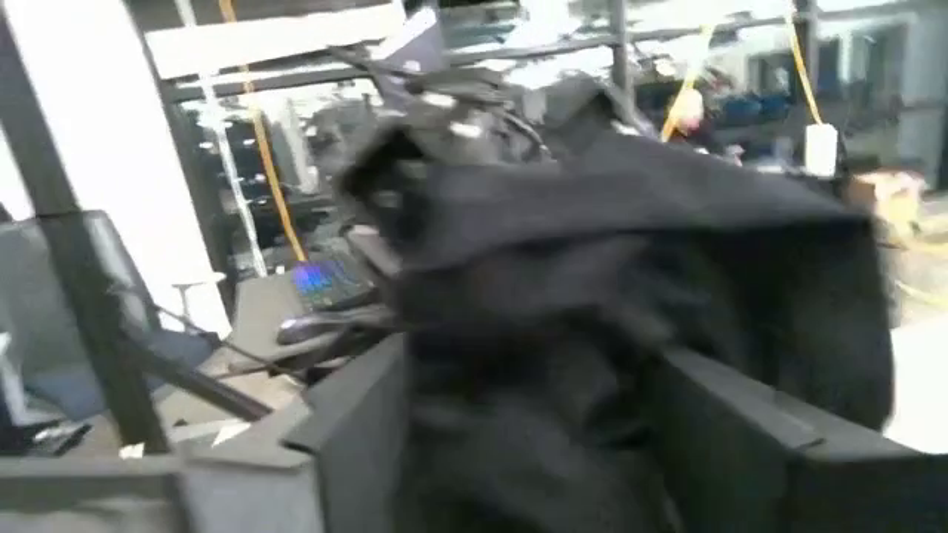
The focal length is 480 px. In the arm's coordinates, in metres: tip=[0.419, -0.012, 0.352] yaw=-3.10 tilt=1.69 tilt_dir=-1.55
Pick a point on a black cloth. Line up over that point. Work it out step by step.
Black cloth: at (594, 253)
Where the gripper would land: (526, 349)
Error right in the image ≈ 0.017 m
Error up in the image ≈ -0.007 m (as if seen from straight overhead; perspective puts the point's pixel above the landing spot)
Image right, in the arm's axes = (cos(yaw), sin(yaw)) = (cos(-3.10), sin(-3.10)) = (-0.999, -0.042)
Image up, in the arm's axes = (-sin(yaw), cos(yaw)) = (0.042, -0.999)
Move = error right × image right + error up × image up = 0.017 × (-0.999, -0.042) + (-0.007) × (0.042, -0.999) = (-0.017, 0.006) m
Goal = tip + move = (0.419, -0.012) + (-0.017, 0.006) = (0.402, -0.006) m
Distance to move = √((-0.017)² + 0.006²) = 0.018 m
Lined up before moving (within 0.02 m)? 0.018 < 0.02, so yes
